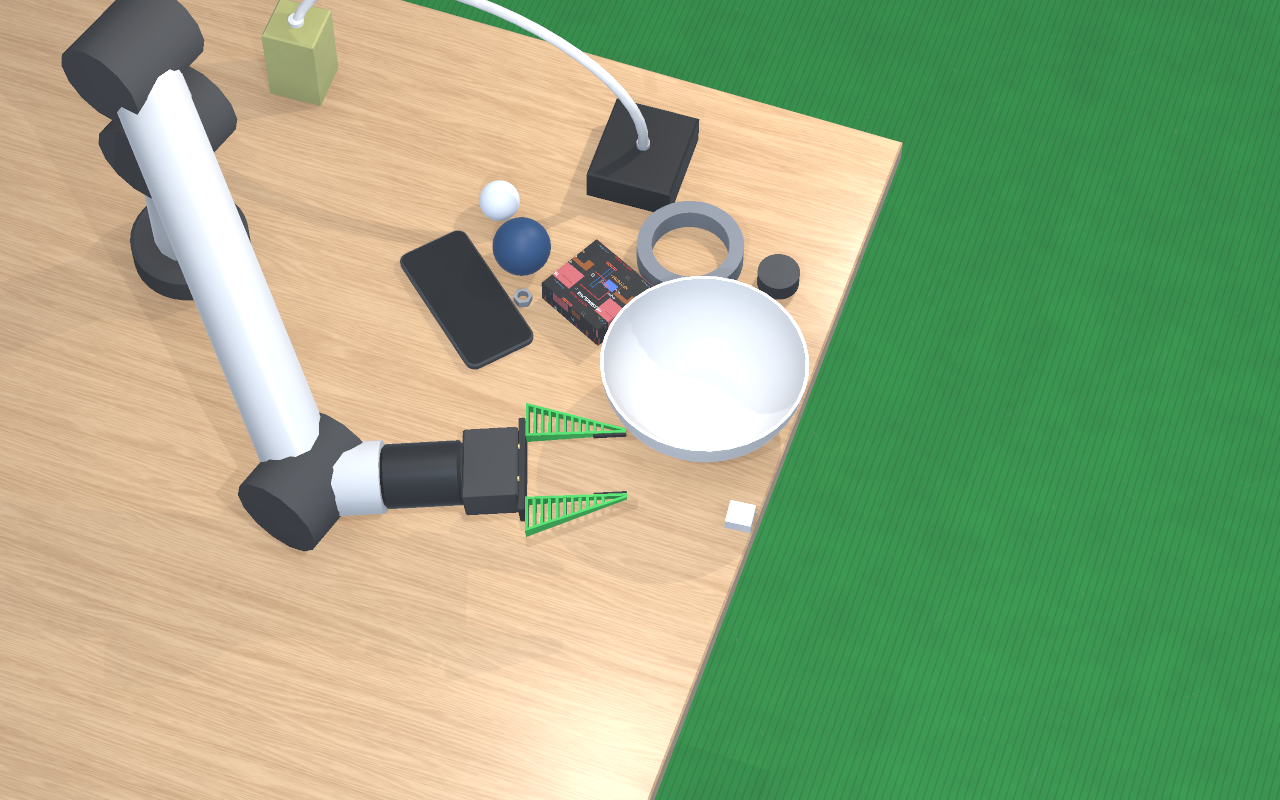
In camera coordinates, the spot at pixel (325, 484) has a depth of 268 cm.
The camera is separated from the ball @ (521, 246) by 286 cm.
The vector from the phone @ (466, 299) to the ball @ (521, 246) has a length of 8 cm.
The z-distance from the camera to the spot at pixel (746, 384) is 284 cm.
Of the spot at pixel (954, 480) and the box @ (593, 289), the one in front from the camera's view is the box @ (593, 289).
